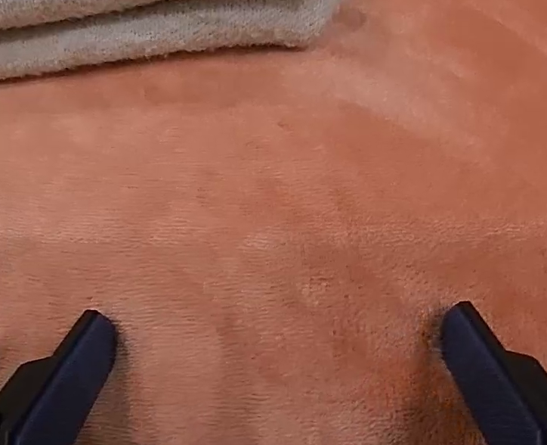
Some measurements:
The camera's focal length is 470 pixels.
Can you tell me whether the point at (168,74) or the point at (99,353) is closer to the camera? the point at (99,353)
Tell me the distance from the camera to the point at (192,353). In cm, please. 11.0 cm
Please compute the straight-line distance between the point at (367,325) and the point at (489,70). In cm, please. 11.9 cm
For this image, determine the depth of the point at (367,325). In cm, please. 11.4 cm
